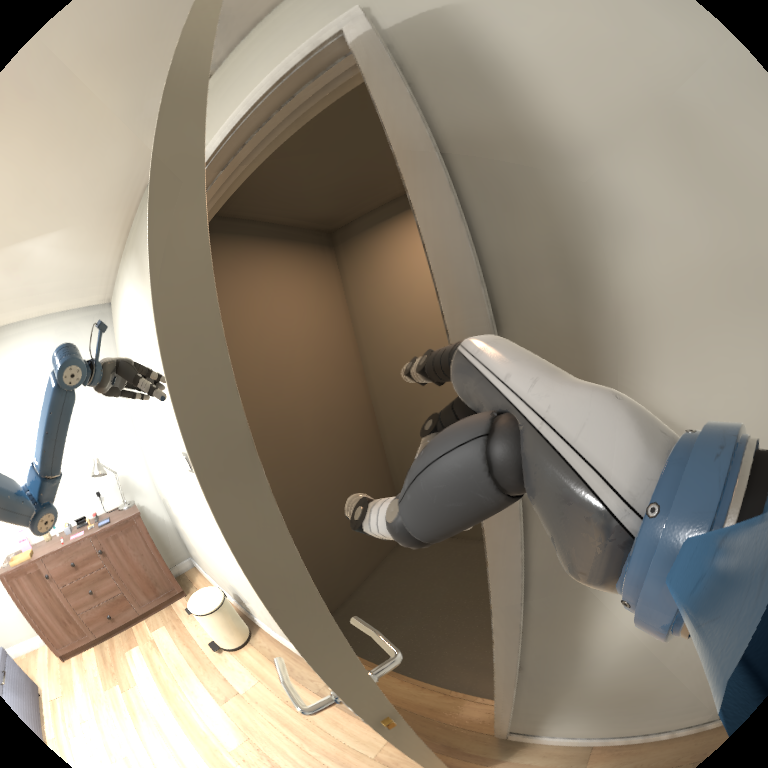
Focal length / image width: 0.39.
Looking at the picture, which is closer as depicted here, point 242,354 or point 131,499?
point 242,354

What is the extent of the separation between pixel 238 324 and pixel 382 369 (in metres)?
0.951

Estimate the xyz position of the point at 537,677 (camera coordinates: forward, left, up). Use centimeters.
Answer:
(34.4, -32.3, -61.7)

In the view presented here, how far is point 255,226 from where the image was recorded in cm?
137.1

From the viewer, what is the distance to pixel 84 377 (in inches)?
15.91

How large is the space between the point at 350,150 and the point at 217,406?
52.19 inches

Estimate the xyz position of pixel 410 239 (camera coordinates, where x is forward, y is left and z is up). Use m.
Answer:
(1.590, -0.154, 0.840)

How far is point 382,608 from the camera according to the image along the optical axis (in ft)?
4.568

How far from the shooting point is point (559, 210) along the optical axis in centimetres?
22.0

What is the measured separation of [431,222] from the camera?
0.282m

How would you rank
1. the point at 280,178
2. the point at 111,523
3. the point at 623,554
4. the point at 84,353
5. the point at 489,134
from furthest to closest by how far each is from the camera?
the point at 84,353
the point at 111,523
the point at 280,178
the point at 489,134
the point at 623,554

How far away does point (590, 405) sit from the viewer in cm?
7.3

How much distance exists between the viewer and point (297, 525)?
1367 mm

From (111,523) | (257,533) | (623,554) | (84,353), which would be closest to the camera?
(623,554)

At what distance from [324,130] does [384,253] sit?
920mm

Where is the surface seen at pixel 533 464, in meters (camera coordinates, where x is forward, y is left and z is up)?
(0.080, -0.045, -0.024)

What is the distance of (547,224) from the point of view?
0.231 m

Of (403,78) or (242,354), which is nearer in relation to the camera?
(403,78)

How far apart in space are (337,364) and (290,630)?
1.678m

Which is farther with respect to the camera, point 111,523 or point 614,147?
point 111,523

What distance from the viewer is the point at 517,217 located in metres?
0.245

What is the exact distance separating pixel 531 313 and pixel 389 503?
0.227 metres

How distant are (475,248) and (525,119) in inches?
6.64
